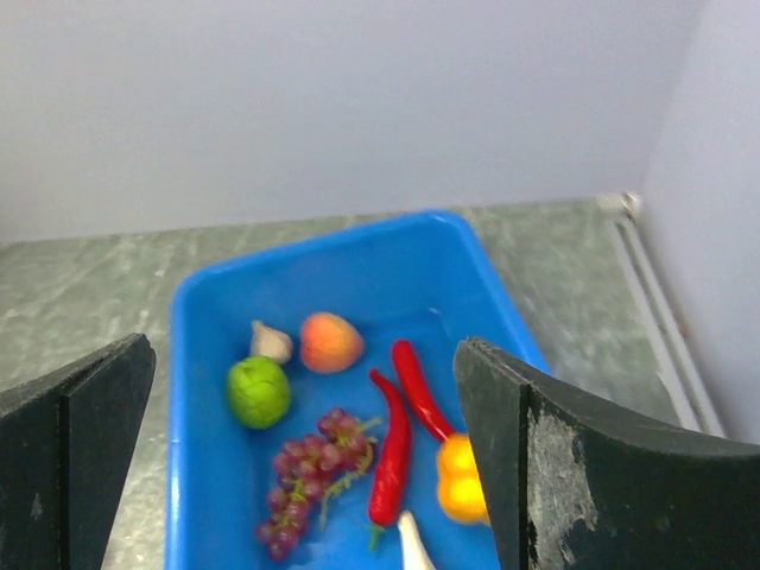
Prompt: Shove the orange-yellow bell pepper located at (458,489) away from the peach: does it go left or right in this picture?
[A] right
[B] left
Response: A

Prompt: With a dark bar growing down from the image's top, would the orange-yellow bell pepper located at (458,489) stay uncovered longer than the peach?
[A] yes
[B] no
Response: A

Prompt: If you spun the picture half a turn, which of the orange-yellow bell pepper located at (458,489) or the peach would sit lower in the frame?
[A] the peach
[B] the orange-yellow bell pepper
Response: A

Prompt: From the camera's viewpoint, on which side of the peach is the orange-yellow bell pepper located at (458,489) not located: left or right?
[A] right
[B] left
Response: B

